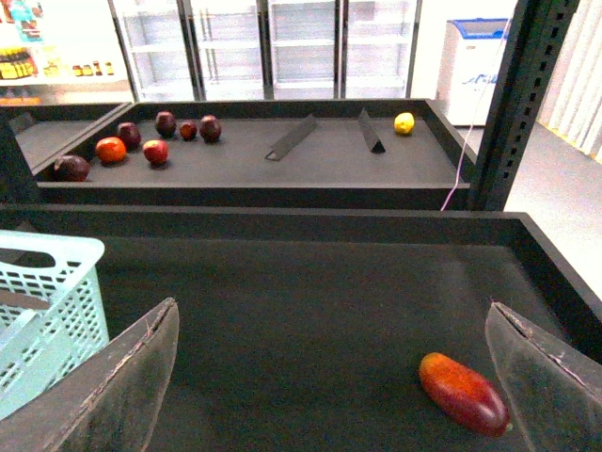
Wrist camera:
> How far away does the spot at pixel (238, 325) sit from the point where this was shot? Give it in mm.
631 mm
> How far away does the spot at pixel (300, 389) sit from the point where this was shot? Give it in mm.
528 mm
> How far away does the spot at pixel (279, 159) sit from the point where this was shot? Give it in mm.
1187 mm
> How far away does the spot at pixel (340, 314) sit from the point where this was shot? Give it in mm.
648 mm
> How far away does the spot at pixel (575, 405) sit from the point where this was shot? Give it in mm.
71 mm
> How far away does the spot at pixel (65, 172) sit from the point where this was shot? Give it in mm.
1024 mm
